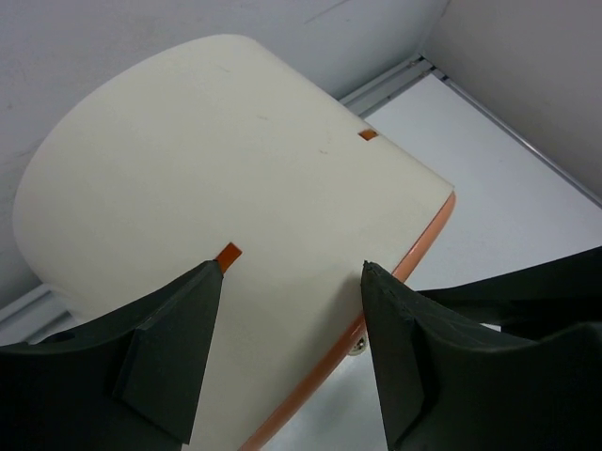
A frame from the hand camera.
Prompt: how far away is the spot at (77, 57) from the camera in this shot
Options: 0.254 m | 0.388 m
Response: 0.254 m

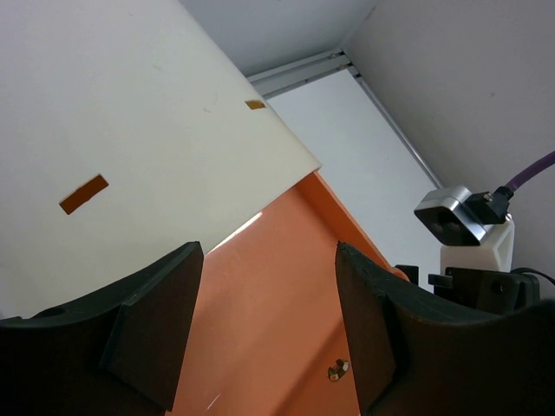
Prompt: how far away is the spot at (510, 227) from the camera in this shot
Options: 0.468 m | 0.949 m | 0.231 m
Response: 0.231 m

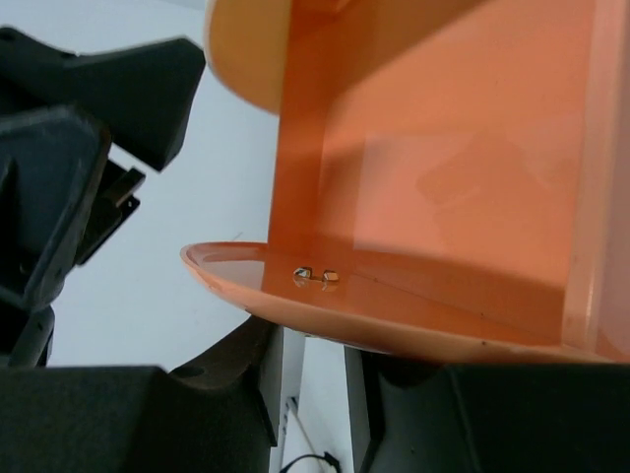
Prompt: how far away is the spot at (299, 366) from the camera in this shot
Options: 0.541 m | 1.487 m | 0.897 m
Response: 0.897 m

